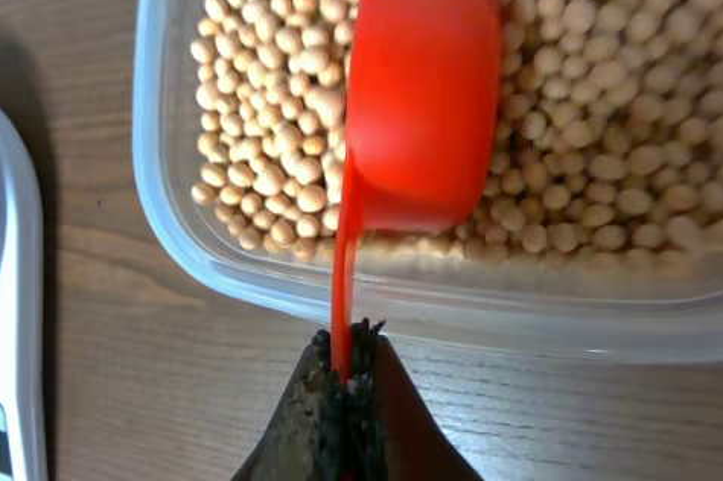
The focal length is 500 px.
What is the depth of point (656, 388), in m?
0.146
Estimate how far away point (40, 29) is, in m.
0.266
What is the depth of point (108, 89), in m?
0.244
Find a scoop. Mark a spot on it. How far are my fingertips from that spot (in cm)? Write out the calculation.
Where the fingertips would meet: pixel (333, 385), depth: about 9.5 cm
Scoop: pixel (425, 64), depth: about 10.4 cm
Forward = object depth - fingertip depth = 10.4 - 9.5 = 0.9 cm
Right of the fingertips: about 1.9 cm
Down from the fingertips: about -6.4 cm
Distance = sqrt(forward^2 + right^2 + down^2) = sqrt(0.9^2 + 1.9^2 + (-6.4)^2) = 6.7 cm
